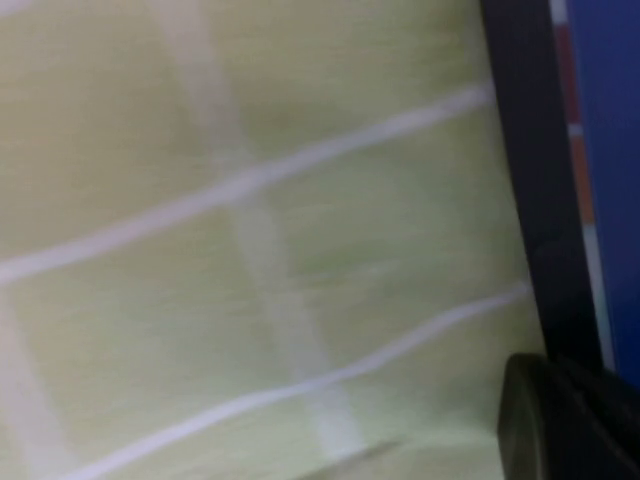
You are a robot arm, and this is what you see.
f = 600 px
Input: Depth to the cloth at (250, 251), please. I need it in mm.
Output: Roughly 131 mm.
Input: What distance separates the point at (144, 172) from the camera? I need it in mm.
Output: Roughly 125 mm.
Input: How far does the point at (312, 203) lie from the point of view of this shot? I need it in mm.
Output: Roughly 131 mm.
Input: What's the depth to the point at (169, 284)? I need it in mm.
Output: Roughly 128 mm.
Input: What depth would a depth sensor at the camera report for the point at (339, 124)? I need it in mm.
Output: Roughly 129 mm.
